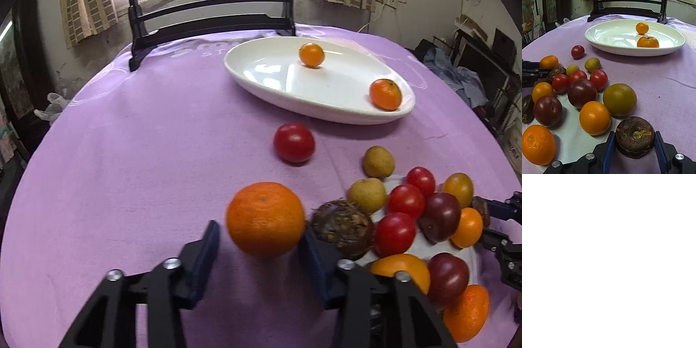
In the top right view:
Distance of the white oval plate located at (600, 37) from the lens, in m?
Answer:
0.311 m
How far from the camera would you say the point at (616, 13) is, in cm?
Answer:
50.3 cm
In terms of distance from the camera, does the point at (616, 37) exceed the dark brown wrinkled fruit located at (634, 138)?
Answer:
yes
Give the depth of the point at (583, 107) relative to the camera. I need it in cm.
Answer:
12.8 cm
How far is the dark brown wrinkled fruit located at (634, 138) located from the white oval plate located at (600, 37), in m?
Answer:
0.287 m
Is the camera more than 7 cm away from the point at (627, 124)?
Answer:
yes
